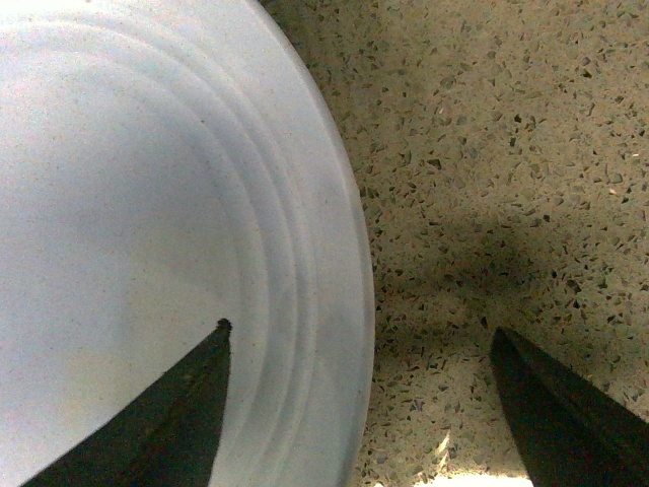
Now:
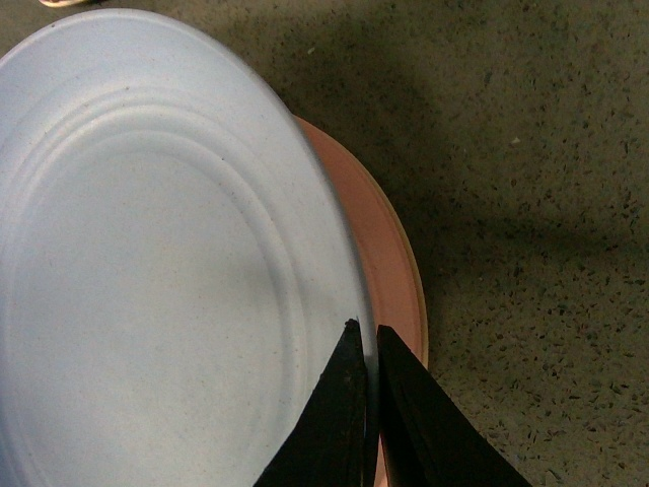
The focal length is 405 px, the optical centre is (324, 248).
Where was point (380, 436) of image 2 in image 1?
on the gripper
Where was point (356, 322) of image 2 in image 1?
on the gripper
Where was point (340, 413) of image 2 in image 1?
on the gripper
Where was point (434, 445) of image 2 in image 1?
on the gripper
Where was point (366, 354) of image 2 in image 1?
on the gripper
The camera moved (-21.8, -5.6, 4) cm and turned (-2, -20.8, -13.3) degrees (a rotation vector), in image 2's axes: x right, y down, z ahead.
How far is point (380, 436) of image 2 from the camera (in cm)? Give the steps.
In image 1: it moves with the camera, so can't triangulate
Estimated depth ≈ 7.9 cm
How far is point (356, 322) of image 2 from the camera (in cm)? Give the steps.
In image 1: it moves with the camera, so can't triangulate
Estimated depth ≈ 9.4 cm
